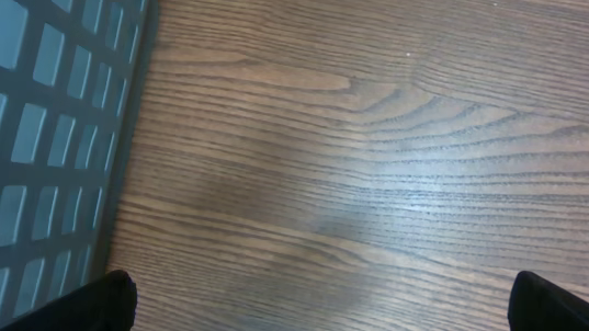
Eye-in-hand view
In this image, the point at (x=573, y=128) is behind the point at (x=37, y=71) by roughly 99 mm.
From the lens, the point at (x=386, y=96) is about 274 mm away.
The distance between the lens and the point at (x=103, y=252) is 268 mm.
